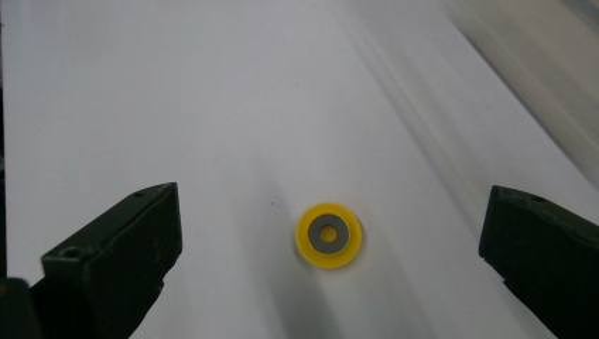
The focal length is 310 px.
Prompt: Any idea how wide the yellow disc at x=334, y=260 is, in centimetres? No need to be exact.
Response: About 3 centimetres.

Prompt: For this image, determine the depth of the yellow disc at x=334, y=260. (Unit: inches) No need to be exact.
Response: About 5 inches from the camera.

